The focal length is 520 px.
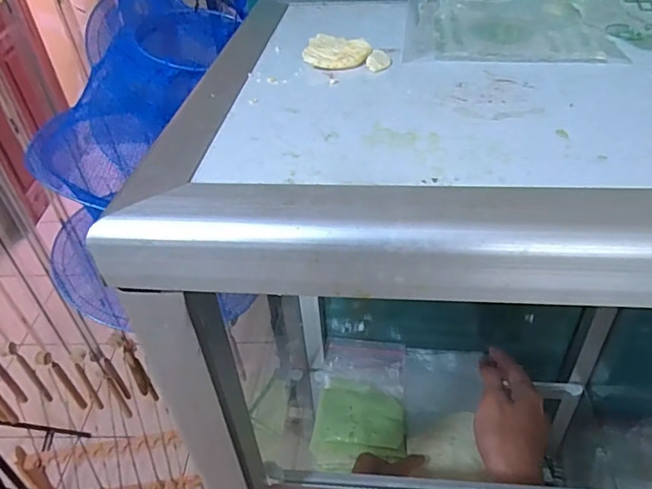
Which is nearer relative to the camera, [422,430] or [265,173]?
[265,173]

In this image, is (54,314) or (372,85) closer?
(372,85)

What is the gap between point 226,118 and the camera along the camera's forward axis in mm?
243

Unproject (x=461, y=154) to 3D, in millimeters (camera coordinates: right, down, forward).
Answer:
(55, -36, 208)

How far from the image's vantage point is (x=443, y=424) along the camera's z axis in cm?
57.9

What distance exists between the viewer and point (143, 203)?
0.628 feet

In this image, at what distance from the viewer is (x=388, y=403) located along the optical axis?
23.64 inches

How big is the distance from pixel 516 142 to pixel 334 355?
0.47 metres

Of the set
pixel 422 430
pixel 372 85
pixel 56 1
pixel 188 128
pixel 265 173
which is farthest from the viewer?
pixel 56 1

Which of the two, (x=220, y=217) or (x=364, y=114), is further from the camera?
(x=364, y=114)

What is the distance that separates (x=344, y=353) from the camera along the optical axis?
2.131ft

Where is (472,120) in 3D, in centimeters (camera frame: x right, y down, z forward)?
(6.5, -5.5, 23.1)

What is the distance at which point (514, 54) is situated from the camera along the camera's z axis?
0.935ft

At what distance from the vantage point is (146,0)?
0.48 metres

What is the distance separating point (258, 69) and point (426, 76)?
0.09 meters

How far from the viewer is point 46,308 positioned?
1155 mm

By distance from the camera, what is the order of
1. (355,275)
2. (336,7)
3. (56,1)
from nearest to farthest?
1. (355,275)
2. (336,7)
3. (56,1)

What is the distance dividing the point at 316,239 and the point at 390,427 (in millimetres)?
445

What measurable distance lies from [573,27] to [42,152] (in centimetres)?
43.1

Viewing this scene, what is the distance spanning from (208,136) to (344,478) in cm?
24.8

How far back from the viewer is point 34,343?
116.8cm

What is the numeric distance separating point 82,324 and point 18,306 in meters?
0.17

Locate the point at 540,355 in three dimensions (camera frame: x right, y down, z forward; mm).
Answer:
(292, 151, 702)
